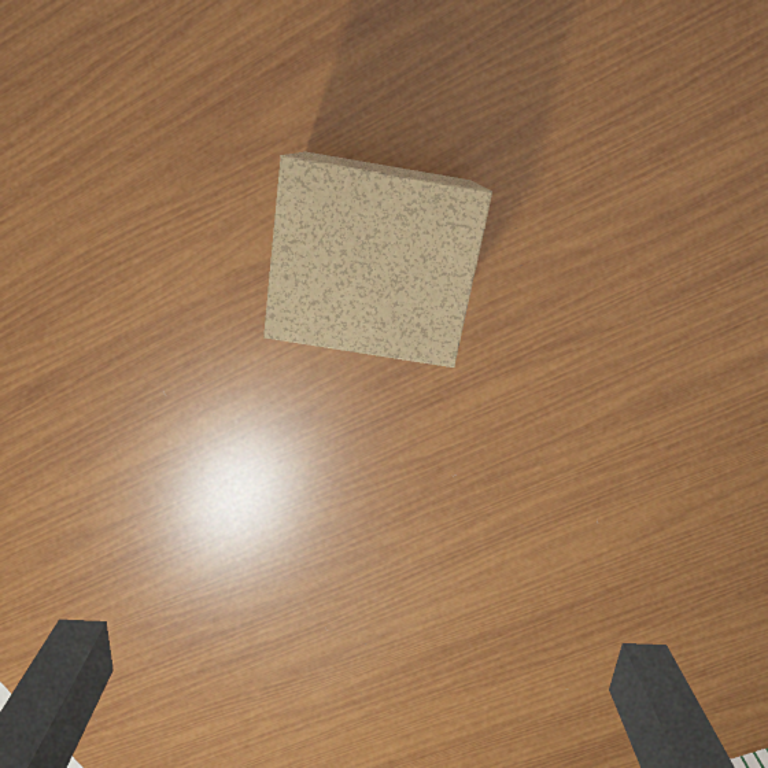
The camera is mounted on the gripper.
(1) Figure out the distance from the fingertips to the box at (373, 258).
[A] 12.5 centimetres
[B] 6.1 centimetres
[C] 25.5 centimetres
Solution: C
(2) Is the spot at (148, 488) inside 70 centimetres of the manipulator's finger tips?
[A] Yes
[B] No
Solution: A
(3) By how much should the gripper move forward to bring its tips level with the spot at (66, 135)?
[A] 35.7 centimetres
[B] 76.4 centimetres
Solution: A
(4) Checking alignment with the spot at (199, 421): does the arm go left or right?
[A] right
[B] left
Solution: B
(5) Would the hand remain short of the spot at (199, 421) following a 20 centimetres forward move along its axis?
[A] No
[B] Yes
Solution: B
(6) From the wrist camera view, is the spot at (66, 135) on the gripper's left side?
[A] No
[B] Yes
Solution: B
